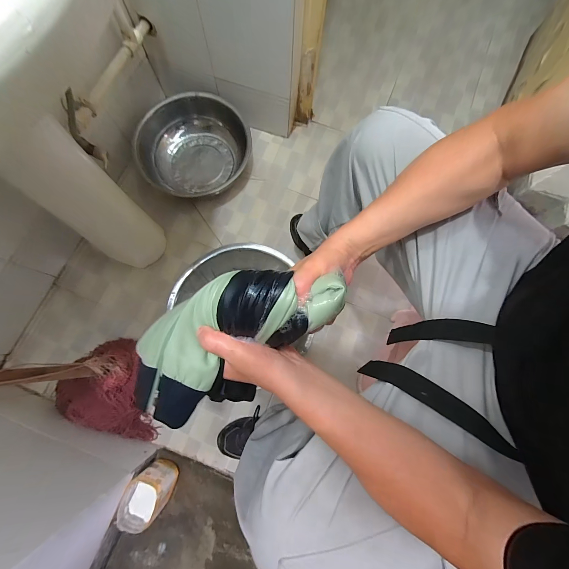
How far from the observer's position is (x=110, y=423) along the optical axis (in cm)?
70.5

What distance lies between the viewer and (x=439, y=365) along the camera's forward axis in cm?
36.0

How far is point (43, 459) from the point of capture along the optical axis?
61.4 centimetres

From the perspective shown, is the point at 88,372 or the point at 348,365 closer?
the point at 88,372

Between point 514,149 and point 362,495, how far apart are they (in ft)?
1.313

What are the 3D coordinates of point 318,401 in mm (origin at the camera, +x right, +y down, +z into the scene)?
(38, 130, 303)

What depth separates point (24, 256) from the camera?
28.91 inches

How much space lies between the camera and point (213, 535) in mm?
697

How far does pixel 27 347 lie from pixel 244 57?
1.062 metres

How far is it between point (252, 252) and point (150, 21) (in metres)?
0.691

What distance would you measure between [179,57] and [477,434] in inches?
45.31

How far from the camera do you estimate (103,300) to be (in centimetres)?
83.2

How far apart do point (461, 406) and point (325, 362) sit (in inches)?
20.09

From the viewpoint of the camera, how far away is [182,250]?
88.0 cm

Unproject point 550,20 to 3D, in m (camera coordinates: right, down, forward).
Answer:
(0.908, -0.900, 0.934)

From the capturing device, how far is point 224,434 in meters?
0.719

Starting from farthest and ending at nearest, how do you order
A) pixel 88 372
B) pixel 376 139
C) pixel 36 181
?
pixel 88 372 > pixel 36 181 > pixel 376 139

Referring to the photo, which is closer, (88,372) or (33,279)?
(88,372)

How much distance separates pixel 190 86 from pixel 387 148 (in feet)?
2.764

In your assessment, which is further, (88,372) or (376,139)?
(88,372)

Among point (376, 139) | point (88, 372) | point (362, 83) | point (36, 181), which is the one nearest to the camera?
point (376, 139)

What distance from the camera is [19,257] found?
0.723 meters

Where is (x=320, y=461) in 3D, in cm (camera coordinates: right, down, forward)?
(4.2, 20.4, 31.6)
